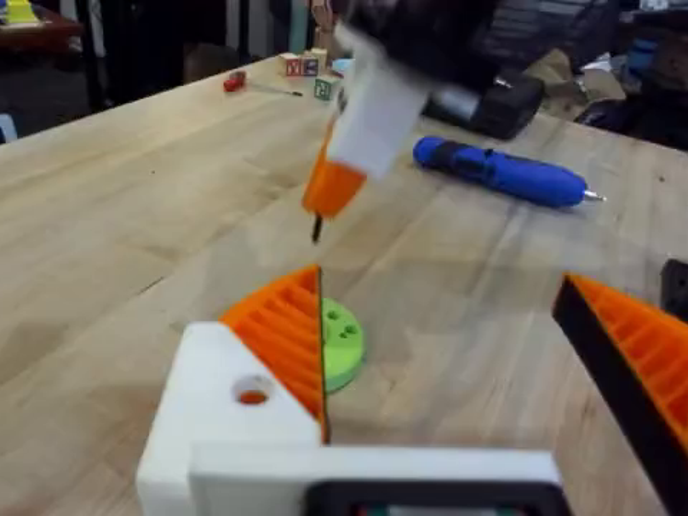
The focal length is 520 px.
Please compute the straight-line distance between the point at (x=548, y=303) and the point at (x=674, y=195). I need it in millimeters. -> Straight line: 370mm.
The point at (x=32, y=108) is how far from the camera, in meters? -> Close to 2.731m.
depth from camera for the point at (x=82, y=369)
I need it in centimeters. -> The camera is 34.5cm from the point at (x=82, y=369).
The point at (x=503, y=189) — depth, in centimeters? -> Roughly 64.0cm.
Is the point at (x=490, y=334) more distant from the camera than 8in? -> Yes.
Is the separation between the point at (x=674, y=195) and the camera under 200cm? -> Yes.
